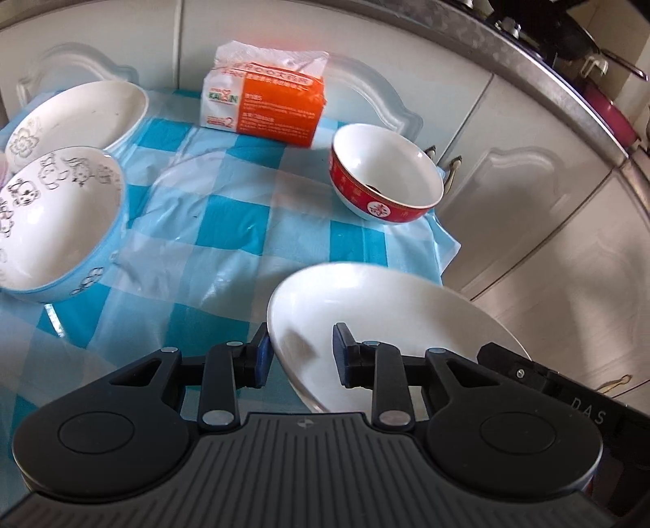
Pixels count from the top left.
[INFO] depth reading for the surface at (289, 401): 194 mm.
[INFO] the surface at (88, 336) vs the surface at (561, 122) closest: The surface at (88, 336).
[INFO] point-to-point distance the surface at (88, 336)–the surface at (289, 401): 154 mm.
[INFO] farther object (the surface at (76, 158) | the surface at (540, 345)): The surface at (540, 345).
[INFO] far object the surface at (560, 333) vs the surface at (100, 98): The surface at (560, 333).
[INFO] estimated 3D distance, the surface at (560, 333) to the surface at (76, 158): 900 mm.
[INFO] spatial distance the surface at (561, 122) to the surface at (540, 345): 539 mm.
